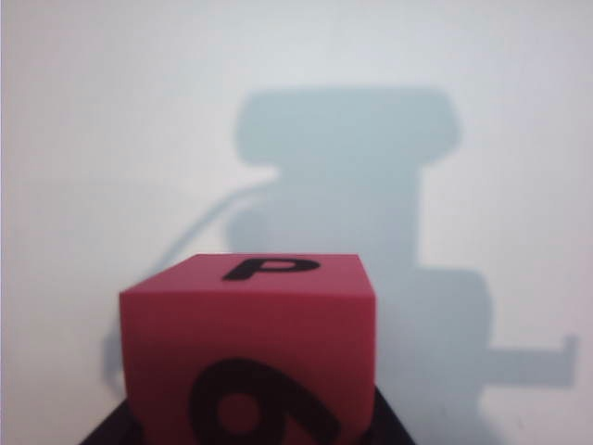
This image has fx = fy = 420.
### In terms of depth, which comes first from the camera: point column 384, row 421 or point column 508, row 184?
point column 384, row 421

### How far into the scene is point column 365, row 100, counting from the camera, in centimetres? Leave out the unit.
15.7

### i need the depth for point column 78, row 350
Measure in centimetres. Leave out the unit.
17.1

